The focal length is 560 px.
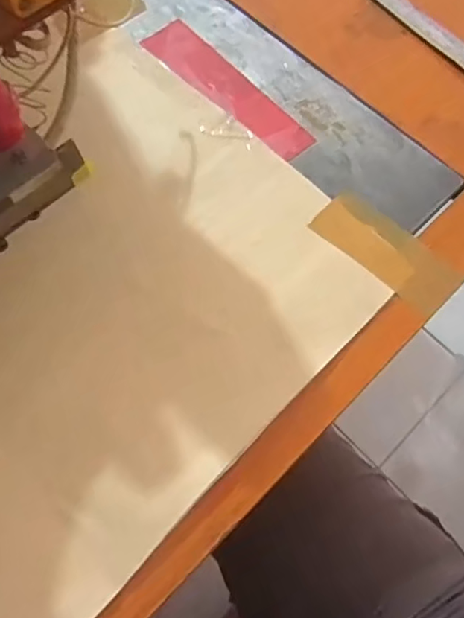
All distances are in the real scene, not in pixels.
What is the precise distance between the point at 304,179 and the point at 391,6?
0.215m

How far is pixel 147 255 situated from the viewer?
0.418 meters

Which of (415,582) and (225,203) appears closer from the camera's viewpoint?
(225,203)

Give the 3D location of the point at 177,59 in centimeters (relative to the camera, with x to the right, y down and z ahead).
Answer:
(-4.9, -22.5, 49.2)

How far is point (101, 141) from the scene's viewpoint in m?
0.453

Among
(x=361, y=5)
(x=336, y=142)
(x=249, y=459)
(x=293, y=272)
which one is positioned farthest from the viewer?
(x=361, y=5)

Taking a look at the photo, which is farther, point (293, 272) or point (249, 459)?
point (293, 272)

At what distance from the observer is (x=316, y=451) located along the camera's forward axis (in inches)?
20.71

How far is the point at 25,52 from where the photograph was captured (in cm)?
34.5

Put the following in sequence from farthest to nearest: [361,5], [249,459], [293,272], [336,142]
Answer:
[361,5], [336,142], [293,272], [249,459]

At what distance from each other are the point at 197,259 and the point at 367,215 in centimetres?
13.7

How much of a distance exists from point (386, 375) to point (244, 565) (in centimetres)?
74.2

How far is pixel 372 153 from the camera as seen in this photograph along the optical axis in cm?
44.7

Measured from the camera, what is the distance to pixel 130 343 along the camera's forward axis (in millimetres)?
397

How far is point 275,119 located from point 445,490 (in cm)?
98.0

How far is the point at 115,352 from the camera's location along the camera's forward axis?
1.299 ft

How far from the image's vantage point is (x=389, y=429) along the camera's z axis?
118.8 cm

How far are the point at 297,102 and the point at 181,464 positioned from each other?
1.022 ft

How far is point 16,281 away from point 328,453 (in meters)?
0.309

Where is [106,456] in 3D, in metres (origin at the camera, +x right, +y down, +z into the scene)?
(-0.080, 0.094, 0.372)

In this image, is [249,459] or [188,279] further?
[188,279]

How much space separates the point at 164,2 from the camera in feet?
1.710

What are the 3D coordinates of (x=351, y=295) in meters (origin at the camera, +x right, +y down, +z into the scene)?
(0.088, -0.010, 0.406)
